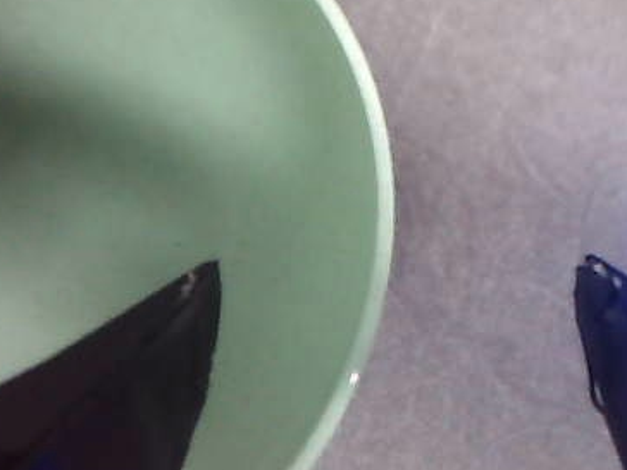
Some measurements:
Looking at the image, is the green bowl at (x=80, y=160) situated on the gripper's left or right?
left
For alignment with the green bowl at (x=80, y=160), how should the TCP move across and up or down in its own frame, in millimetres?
97mm to the left; 21mm down
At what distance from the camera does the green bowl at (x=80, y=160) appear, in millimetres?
roughly 238mm
